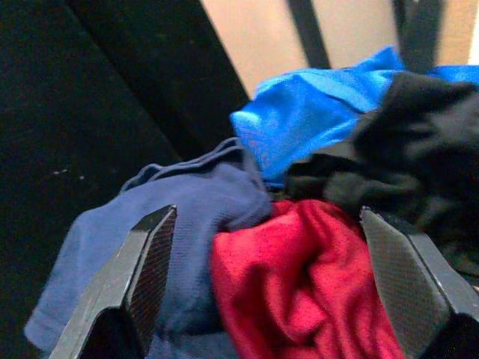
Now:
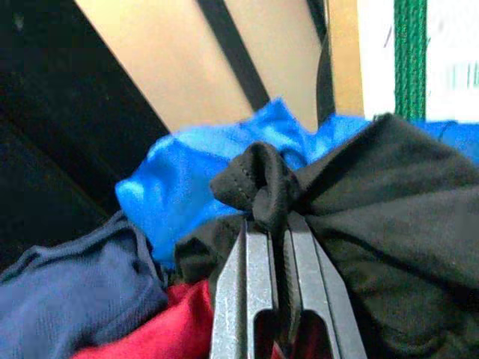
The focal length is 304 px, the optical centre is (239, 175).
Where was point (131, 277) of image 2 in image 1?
[249, 188]
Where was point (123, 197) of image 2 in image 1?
[239, 122]
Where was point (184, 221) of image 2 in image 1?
[298, 145]
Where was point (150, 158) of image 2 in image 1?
[265, 89]
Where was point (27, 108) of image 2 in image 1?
[124, 45]
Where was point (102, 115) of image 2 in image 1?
[184, 58]
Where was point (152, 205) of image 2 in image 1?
[267, 129]
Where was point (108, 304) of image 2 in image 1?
[235, 202]
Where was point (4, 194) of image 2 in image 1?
[101, 122]
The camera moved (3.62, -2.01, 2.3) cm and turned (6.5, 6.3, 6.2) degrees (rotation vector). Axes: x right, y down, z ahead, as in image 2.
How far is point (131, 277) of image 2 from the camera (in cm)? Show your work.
In image 1: (249, 188)
Lens distortion: small
Corrected for the turn = (249, 188) rotated by (-6.5, -6.3, -6.2) degrees = (219, 224)
Disparity in x = 219 - 131 = 88 px
Pixels from centre = 219 - 239 = -20 px
Depth = (focal length * move right - pixels from centre * move ahead) / disparity = (304 * 3.62 - (-20) * 2.3) / 88 = (1100.48 - (-46)) / 88 = 1146.48 / 88 = 13.0 cm
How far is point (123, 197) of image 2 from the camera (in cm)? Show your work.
In image 1: (239, 122)
Lens distortion: small
Corrected for the turn = (239, 122) rotated by (-6.5, -6.3, -6.2) degrees = (202, 159)
Disparity in x = 202 - 123 = 79 px
Pixels from centre = 202 - 239 = -37 px
Depth = (focal length * move right - pixels from centre * move ahead) / disparity = (304 * 3.62 - (-37) * 2.3) / 79 = (1100.48 - (-85.1)) / 79 = 1185.58 / 79 = 15.0 cm
